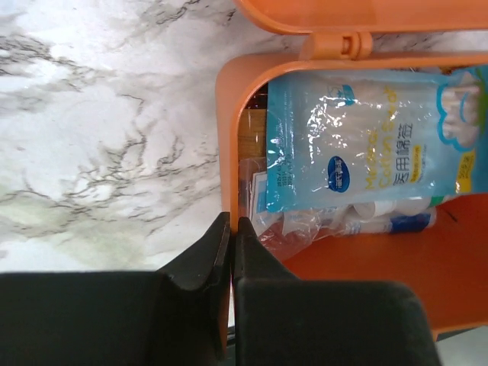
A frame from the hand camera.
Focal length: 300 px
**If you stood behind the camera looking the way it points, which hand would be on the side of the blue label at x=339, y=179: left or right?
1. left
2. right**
2

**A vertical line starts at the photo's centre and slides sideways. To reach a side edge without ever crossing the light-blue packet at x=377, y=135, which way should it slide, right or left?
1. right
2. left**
2

